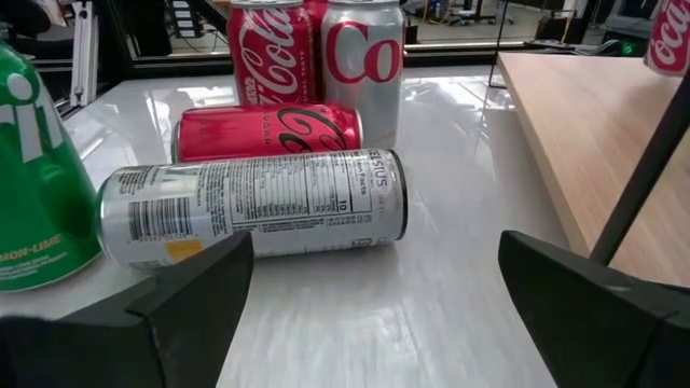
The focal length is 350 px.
Suppose the green can @ (49, 243) leans over sideways onto the silver can @ (315, 203). Which side of the green can @ (49, 243) should be propped, left or right, camera's view?

right

Someone told to hand over the right one of the green can @ (49, 243) and the silver can @ (315, 203), as seen in this photo, gives the green can @ (49, 243). Was that wrong?

yes

With col = 1 - int(2 * x / width), which index would the red Coca-Cola can @ (221, 133) get, column 1 or column 0?

column 1

